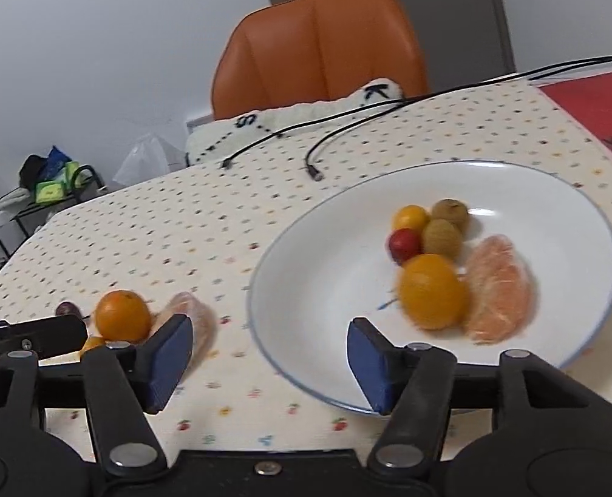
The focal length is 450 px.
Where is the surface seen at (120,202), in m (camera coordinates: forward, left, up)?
(0.581, 0.253, 0.061)

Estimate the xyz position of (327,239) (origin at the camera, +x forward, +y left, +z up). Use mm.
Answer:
(308, -15, 6)

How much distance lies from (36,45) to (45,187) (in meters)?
0.65

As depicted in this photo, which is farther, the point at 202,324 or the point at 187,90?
the point at 187,90

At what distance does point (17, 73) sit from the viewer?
1652 mm

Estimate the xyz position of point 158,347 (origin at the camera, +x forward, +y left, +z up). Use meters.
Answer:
(0.103, 0.035, -0.024)

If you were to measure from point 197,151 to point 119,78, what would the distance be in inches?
42.43

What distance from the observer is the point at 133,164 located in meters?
1.64

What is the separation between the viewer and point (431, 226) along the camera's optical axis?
271mm

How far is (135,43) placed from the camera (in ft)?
5.30

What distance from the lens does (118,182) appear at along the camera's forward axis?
166.2cm

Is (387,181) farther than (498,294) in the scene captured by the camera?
Yes

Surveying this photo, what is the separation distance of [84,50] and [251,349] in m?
1.85

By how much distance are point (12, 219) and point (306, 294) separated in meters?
2.10

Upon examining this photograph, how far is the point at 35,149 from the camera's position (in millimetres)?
1864

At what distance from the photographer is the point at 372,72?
32.85 inches

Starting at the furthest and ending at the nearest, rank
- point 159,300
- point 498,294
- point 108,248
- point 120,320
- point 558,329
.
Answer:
1. point 108,248
2. point 159,300
3. point 120,320
4. point 498,294
5. point 558,329

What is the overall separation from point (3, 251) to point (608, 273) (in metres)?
2.43

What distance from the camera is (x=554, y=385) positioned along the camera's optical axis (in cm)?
7.7

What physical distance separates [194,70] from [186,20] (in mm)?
211

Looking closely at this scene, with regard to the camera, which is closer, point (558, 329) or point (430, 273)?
point (558, 329)

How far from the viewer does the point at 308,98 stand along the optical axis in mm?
933

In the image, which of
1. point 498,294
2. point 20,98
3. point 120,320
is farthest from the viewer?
point 20,98
